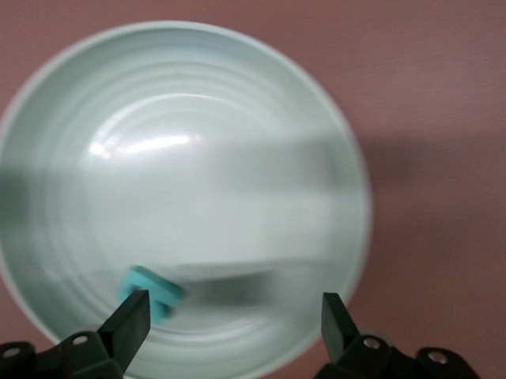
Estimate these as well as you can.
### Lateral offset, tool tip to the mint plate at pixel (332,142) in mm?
Compared with the fingertips, the mint plate at pixel (332,142) sits off to the side by 50 millimeters right.

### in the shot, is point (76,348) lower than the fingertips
Yes.

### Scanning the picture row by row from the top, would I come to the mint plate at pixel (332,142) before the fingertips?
Yes.

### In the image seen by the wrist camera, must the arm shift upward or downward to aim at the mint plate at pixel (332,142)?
To be aimed dead at the mint plate at pixel (332,142), I should move in my camera view up.

